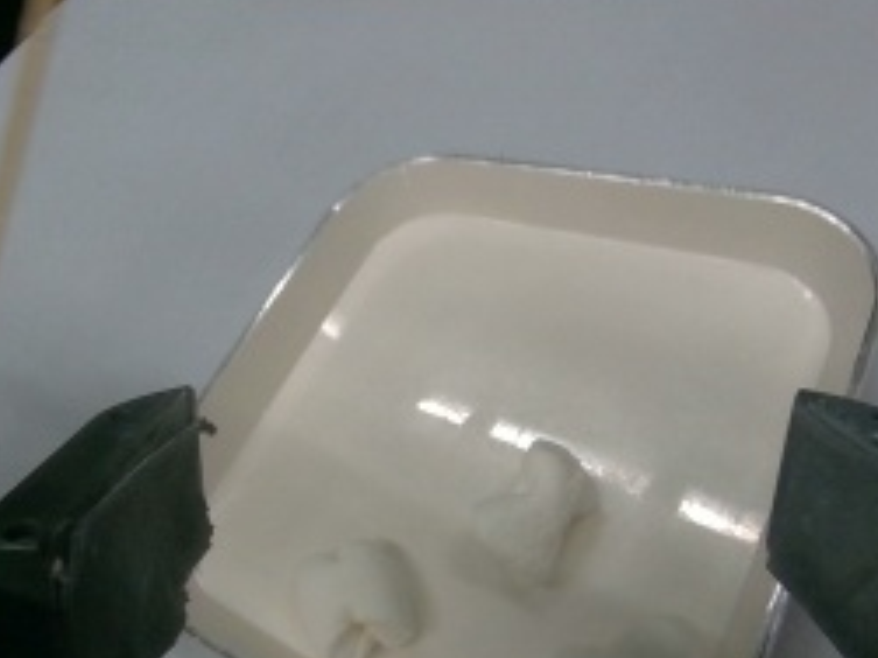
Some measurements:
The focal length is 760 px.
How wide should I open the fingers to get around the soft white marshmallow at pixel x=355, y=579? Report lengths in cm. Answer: around 2.7 cm
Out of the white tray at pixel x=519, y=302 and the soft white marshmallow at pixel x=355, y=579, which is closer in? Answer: the soft white marshmallow
